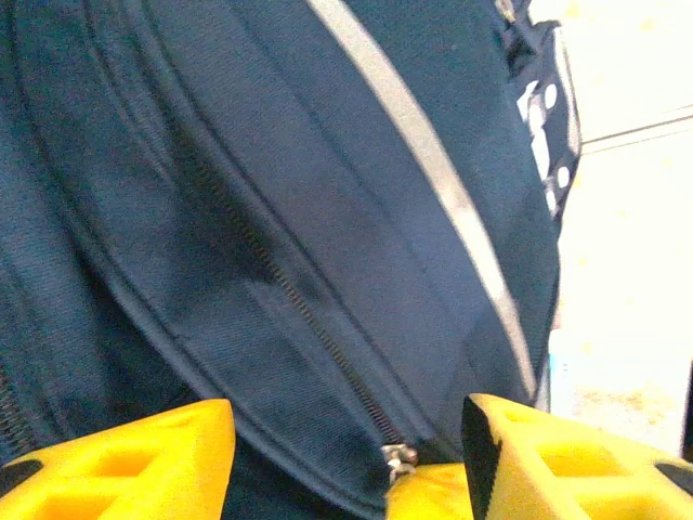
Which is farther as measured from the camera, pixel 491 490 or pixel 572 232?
pixel 572 232

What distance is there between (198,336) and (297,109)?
64 millimetres

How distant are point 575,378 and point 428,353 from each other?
63.2cm

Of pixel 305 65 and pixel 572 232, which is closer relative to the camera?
pixel 305 65

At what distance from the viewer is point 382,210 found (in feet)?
0.42

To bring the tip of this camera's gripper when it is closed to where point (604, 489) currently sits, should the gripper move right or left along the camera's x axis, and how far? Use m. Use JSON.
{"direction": "right", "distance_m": 0.034}

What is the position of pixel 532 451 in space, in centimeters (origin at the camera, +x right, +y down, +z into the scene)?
(3.0, 3.0, 6.6)

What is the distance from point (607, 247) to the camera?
0.67m

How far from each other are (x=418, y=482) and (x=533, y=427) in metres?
0.07

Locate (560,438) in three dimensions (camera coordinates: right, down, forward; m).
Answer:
(0.036, 0.029, 0.069)

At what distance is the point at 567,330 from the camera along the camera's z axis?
2.239 feet

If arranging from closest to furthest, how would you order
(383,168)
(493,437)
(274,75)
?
(493,437), (274,75), (383,168)

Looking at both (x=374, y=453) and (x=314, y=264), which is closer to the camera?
(x=314, y=264)

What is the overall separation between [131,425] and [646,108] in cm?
79.4

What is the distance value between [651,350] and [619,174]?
281 mm

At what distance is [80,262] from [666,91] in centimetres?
76.2

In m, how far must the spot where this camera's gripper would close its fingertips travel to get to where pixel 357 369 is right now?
0.03

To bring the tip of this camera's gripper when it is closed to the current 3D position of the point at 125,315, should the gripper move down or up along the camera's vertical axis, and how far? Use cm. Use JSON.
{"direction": "up", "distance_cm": 2.1}

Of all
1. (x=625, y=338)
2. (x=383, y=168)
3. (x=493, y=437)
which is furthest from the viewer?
(x=625, y=338)

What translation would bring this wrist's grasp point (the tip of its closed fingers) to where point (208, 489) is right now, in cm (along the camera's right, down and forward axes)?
(-2.6, 0.8, -1.4)

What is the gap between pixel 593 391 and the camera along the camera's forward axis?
2.078 ft

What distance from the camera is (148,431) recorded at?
0.07 metres

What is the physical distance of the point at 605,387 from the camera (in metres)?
0.62

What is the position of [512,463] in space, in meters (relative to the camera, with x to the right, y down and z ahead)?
(0.026, 0.030, 0.064)

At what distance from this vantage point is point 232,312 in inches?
4.51

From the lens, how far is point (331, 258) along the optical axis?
0.12m

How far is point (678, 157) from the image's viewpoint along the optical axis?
2.085 ft
